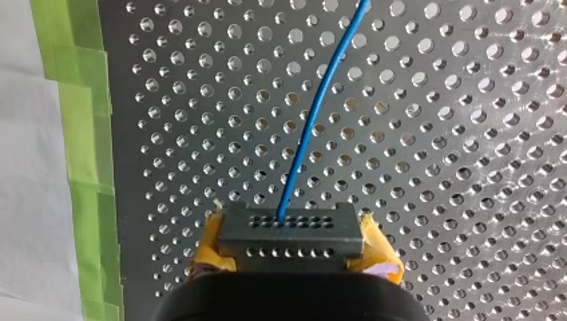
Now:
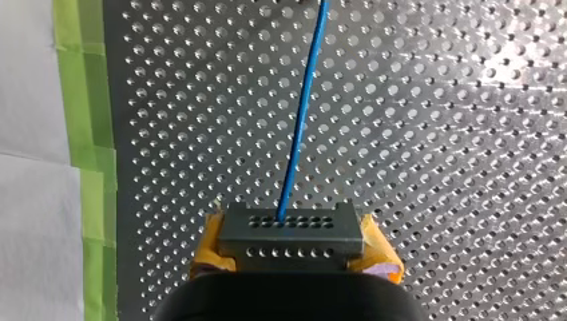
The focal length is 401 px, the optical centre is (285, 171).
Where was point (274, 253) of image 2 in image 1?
moved
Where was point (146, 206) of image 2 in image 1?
[154, 139]
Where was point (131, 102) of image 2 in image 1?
out of view
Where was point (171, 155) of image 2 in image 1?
[189, 61]
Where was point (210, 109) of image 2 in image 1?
out of view
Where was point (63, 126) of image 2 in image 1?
[30, 16]
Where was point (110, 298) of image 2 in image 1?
[111, 261]
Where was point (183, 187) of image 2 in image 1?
[207, 112]
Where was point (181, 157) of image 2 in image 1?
[203, 64]
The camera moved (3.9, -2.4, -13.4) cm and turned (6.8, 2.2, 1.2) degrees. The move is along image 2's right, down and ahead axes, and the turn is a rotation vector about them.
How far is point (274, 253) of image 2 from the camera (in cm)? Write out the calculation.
In image 1: it moved, so can't triangulate
Depth ≈ 11.7 cm
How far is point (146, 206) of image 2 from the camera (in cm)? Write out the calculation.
In image 1: (154, 139)
Lens distortion: small
Corrected for the turn = (154, 139) rotated by (-6.8, -2.2, -1.2) degrees = (137, 190)
Parallax in y = 190 − 206 = -16 px
Pixels from centre = 190 − 171 = 19 px
Depth = (focal length × move down − pixels from centre × move ahead) ÷ parallax = (401 × (-2.4) − 19 × (-13.4)) ÷ (-16) = (-962.4 − (-254.6)) ÷ (-16) = -707.8 ÷ (-16) = 44.2 cm
